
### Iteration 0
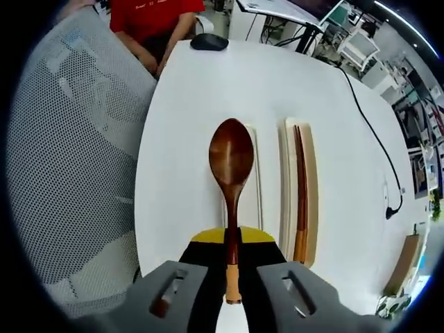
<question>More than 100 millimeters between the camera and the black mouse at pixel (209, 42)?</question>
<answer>Yes.</answer>
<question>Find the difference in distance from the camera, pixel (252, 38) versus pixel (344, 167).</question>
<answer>It's 1176 millimeters farther away.</answer>
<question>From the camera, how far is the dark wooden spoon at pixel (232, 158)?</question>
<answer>Depth: 132 millimeters.</answer>
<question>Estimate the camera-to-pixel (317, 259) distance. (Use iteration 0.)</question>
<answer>Maybe 176 millimeters.</answer>
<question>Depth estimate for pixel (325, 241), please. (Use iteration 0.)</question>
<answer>About 186 millimeters.</answer>

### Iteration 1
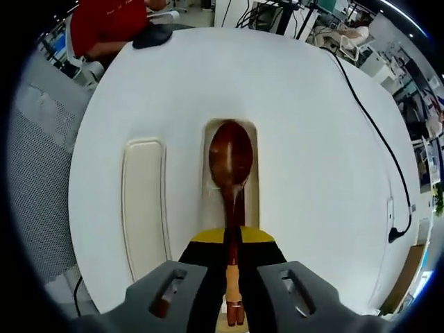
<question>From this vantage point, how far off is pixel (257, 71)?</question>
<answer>Looks like 198 millimeters.</answer>
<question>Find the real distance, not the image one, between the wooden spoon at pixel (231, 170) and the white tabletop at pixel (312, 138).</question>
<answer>roughly 123 millimeters</answer>
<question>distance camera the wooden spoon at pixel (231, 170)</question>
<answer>Around 126 millimeters.</answer>
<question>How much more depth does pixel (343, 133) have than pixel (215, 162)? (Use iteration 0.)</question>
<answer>124 millimeters, approximately.</answer>
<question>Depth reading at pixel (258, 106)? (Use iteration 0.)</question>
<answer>248 millimeters.</answer>
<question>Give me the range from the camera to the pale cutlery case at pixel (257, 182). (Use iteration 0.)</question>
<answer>Maybe 206 millimeters.</answer>
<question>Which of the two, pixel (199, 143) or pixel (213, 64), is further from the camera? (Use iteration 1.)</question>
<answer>Pixel (213, 64) sits farther back.</answer>
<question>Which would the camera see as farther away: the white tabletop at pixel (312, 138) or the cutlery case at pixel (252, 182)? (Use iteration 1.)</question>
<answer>The white tabletop.</answer>
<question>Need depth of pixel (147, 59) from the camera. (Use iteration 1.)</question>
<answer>Looks like 194 millimeters.</answer>
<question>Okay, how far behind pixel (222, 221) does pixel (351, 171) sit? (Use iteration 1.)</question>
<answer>Around 31 millimeters, I think.</answer>
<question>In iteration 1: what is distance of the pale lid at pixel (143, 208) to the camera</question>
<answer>129 millimeters, roughly.</answer>
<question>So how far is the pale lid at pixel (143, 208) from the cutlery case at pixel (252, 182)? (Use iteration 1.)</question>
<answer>I get 116 millimeters.</answer>
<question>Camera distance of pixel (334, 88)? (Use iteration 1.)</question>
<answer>That's 216 millimeters.</answer>
